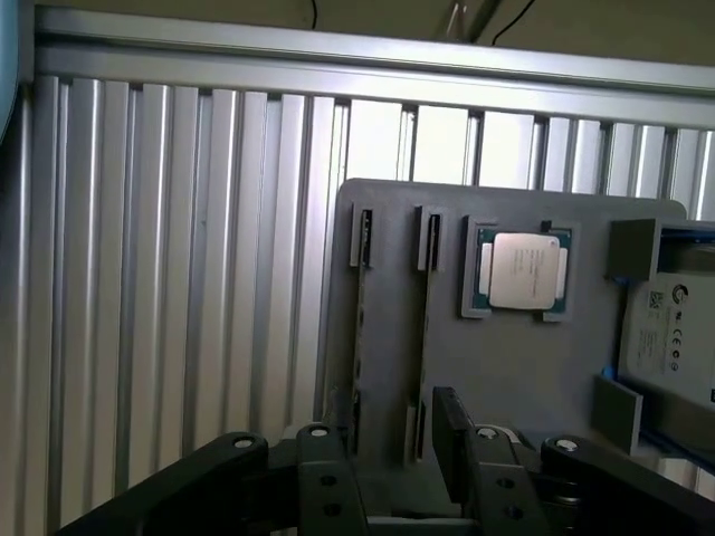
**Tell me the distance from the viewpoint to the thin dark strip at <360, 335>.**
25.4 centimeters.

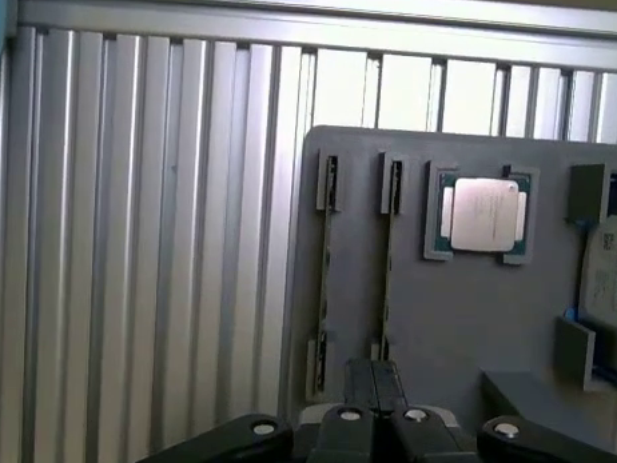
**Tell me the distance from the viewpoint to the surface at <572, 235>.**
31.5 centimeters.

